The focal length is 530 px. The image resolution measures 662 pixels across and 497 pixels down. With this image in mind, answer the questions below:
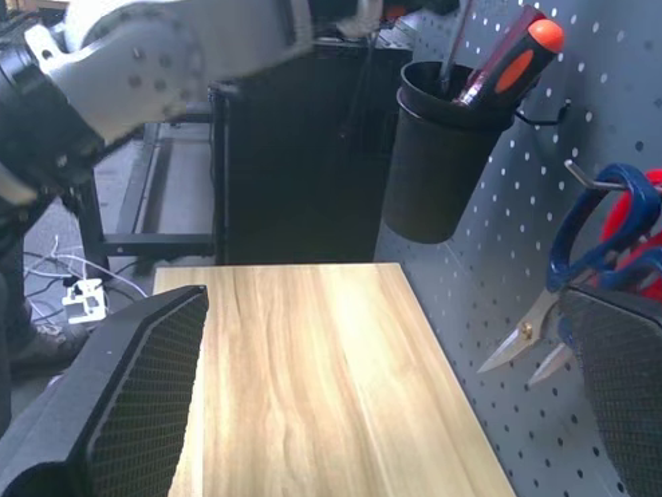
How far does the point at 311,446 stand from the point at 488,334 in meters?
0.17

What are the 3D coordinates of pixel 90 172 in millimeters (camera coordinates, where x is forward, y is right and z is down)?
(258, -118, -37)

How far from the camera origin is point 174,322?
0.282ft

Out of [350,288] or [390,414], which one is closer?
[390,414]

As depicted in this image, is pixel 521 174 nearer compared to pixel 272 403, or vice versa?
pixel 521 174

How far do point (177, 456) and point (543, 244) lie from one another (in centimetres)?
31.4

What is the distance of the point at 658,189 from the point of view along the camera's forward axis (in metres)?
0.22

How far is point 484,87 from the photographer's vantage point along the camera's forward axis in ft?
1.02

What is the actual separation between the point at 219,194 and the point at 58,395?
83.8 centimetres

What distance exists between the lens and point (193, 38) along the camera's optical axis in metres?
0.23

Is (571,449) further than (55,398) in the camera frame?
Yes

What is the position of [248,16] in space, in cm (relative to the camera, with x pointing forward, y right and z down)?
(24.1, -3.8, -10.6)

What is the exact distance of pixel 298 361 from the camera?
19.32 inches

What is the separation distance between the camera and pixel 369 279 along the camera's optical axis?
0.61 m

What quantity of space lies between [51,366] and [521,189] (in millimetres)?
1255

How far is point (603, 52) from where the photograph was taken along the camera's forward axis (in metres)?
0.29

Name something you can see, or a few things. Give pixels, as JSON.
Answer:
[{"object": "thin shaft", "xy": [460, 32]}]

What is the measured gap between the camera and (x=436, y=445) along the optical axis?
1.387 feet
